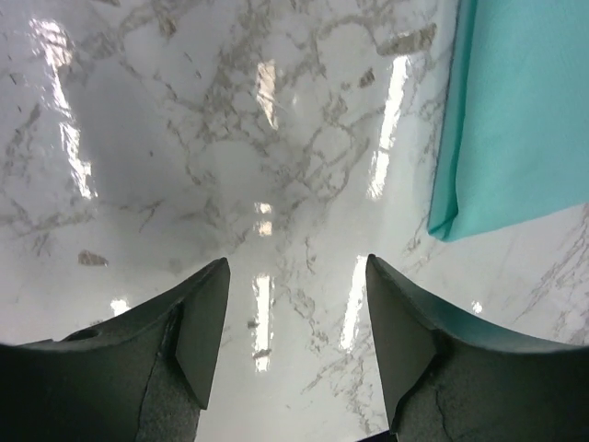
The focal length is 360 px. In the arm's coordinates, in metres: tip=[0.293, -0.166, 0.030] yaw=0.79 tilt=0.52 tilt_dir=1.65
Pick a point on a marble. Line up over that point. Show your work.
Marble: at (180, 133)
Spot straight below the gripper: (280, 243)
Error right in the picture: about -0.037 m
Error up in the picture: about 0.054 m
Picture right, in the arm's axes = (cos(yaw), sin(yaw)) = (cos(0.79), sin(0.79)) = (0.704, 0.710)
Picture up, in the arm's axes = (-sin(yaw), cos(yaw)) = (-0.710, 0.704)
Move = error right * picture right + error up * picture up = -0.037 * (0.704, 0.710) + 0.054 * (-0.710, 0.704) = (-0.064, 0.012) m
Goal = tip + move = (0.293, -0.166) + (-0.064, 0.012) = (0.229, -0.154) m
Distance to move = sqrt((-0.064)^2 + 0.012^2) = 0.065 m
Lined up before moving (within 0.02 m)? 0.065 >= 0.02, so no
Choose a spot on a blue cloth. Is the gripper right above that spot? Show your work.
Blue cloth: at (513, 158)
Spot straight below the gripper: (280, 243)
Error right in the picture: about 0.104 m
Error up in the picture: about 0.036 m
Picture right, in the arm's axes = (cos(yaw), sin(yaw)) = (cos(0.79), sin(0.79)) = (0.704, 0.710)
Picture up, in the arm's axes = (-sin(yaw), cos(yaw)) = (-0.710, 0.704)
Move = error right * picture right + error up * picture up = 0.104 * (0.704, 0.710) + 0.036 * (-0.710, 0.704) = (0.048, 0.099) m
Goal = tip + move = (0.293, -0.166) + (0.048, 0.099) = (0.341, -0.067) m
Distance to move = sqrt(0.048^2 + 0.099^2) = 0.110 m
Lined up (within 0.02 m)? 0.110 >= 0.02, so no
